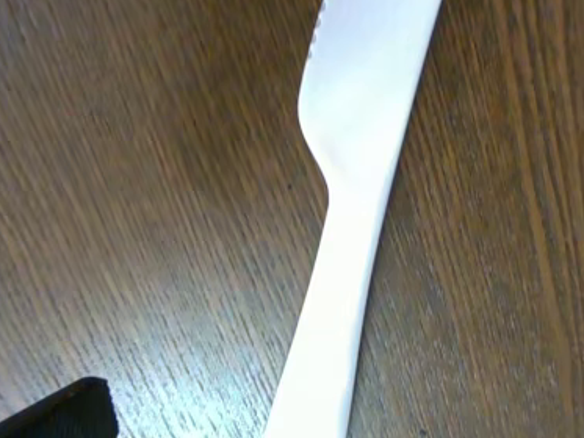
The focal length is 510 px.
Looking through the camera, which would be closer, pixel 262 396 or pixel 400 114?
pixel 400 114

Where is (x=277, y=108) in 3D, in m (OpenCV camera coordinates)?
(-0.003, -0.023, 0.109)

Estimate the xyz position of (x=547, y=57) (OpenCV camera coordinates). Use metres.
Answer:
(0.051, -0.032, 0.095)

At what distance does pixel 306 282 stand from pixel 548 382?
69mm

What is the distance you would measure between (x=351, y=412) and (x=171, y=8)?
10.7 centimetres

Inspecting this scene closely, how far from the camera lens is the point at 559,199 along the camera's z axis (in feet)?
0.347

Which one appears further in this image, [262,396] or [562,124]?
[262,396]

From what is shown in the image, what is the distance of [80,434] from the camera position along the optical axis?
8.9 cm

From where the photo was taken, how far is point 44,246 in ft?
0.428

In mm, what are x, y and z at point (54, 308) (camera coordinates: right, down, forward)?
(-60, 23, 137)

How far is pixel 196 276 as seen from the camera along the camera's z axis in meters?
0.128

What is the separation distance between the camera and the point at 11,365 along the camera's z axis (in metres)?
0.147

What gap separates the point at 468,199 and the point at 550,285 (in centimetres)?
3.0

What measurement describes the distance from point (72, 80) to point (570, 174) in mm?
108

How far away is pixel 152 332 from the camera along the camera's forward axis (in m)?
0.136

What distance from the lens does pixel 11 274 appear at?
135 mm

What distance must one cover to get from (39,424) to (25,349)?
7.3 cm

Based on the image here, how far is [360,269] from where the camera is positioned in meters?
0.120

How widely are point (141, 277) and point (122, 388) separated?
3.6cm

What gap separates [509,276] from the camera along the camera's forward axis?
0.377 ft

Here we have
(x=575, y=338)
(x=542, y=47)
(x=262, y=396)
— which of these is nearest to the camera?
(x=542, y=47)

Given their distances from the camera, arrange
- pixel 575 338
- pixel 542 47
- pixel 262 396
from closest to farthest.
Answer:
pixel 542 47, pixel 575 338, pixel 262 396

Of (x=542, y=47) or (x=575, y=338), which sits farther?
(x=575, y=338)
